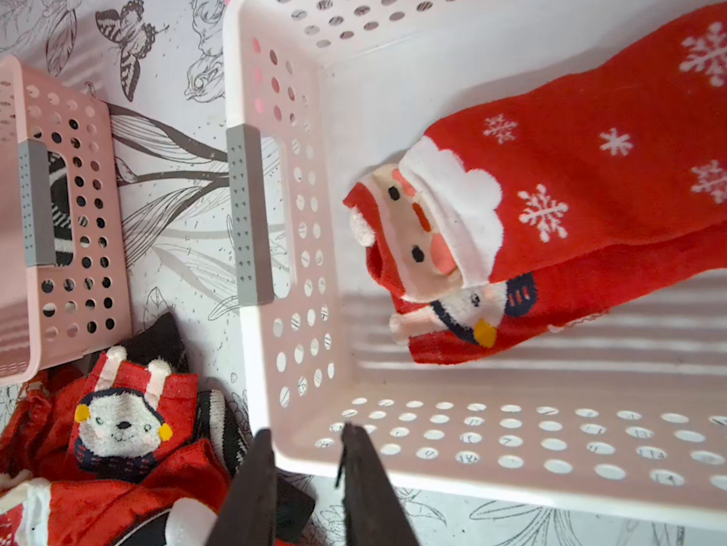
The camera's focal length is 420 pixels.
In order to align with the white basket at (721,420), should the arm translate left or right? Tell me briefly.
That's right.
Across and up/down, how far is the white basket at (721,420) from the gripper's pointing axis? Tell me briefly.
Move 16.0 cm to the right and 5.0 cm down.
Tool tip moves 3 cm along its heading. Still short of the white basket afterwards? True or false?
True.
